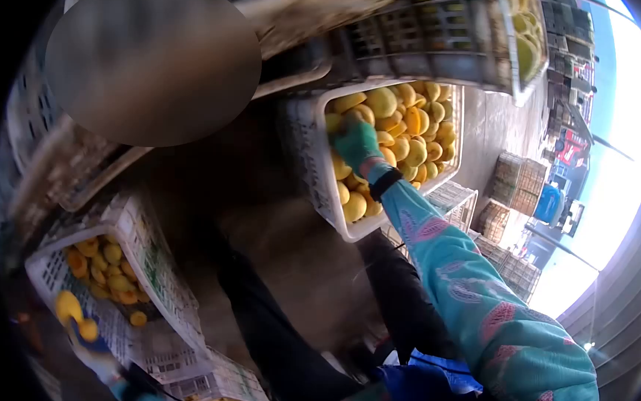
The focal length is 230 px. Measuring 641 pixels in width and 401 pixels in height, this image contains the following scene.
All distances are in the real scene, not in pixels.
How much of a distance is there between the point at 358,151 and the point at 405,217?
0.137m

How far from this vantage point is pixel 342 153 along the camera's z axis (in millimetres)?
398

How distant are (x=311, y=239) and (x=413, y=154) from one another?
19.51 inches

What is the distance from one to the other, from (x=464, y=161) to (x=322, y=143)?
1.568 m

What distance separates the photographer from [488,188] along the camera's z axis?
172.0cm

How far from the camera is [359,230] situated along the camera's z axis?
0.576m

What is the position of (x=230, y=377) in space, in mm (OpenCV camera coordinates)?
(-434, 796, 741)

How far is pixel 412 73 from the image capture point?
27.5cm

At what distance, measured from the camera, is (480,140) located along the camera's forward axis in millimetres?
1422

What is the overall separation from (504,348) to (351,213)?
436mm

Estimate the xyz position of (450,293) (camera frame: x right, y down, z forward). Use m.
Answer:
(0.145, 0.105, 0.210)

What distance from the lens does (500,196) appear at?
70.45 inches

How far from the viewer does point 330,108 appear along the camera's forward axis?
450mm

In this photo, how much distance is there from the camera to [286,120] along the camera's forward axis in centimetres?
54.3

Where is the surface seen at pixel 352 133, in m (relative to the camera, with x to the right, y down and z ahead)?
(0.054, -0.117, 0.385)

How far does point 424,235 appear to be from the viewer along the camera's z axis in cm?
27.9
